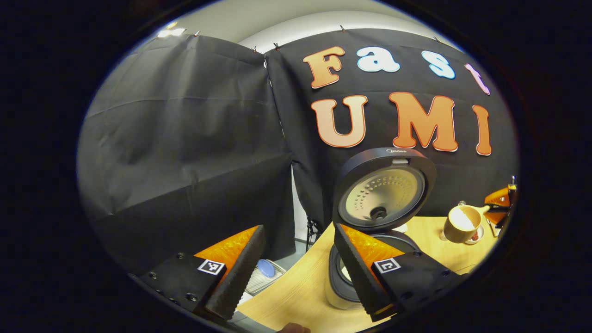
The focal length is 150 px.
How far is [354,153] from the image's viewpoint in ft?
2.555

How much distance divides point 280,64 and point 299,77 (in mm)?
272

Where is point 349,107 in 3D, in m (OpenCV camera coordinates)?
(0.287, -0.385, 0.706)

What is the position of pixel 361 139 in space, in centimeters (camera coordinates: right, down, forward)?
(34.6, -18.1, 72.4)

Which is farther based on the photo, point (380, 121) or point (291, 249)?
point (291, 249)

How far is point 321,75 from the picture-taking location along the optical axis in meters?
0.738

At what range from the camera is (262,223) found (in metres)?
0.870

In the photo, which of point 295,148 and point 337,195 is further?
point 295,148

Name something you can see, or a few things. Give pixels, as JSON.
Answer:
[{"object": "tabletop", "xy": [300, 291]}]

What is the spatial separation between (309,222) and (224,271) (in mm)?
1269

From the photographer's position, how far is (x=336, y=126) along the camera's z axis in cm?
80.2

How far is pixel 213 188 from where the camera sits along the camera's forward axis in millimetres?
555

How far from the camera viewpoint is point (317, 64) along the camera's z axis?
0.723 m

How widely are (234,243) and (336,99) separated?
0.876 metres

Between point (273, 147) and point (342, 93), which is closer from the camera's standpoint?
point (342, 93)

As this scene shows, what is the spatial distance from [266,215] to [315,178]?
1.510 feet

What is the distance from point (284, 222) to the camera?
111.1cm

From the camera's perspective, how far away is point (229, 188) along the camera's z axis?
2.042 ft
